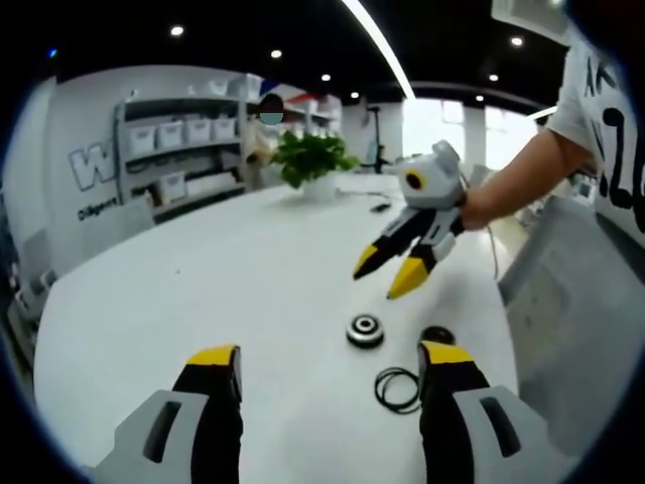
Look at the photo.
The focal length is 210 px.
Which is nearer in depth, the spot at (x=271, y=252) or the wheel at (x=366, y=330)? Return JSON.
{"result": "wheel at (x=366, y=330)"}
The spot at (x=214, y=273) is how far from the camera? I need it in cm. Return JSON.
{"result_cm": 37.5}
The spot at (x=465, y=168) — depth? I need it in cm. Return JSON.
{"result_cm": 400.5}
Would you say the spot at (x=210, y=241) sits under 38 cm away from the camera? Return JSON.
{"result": false}
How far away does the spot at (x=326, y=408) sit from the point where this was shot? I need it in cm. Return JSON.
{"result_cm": 15.1}
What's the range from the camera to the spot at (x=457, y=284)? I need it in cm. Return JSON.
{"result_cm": 30.3}
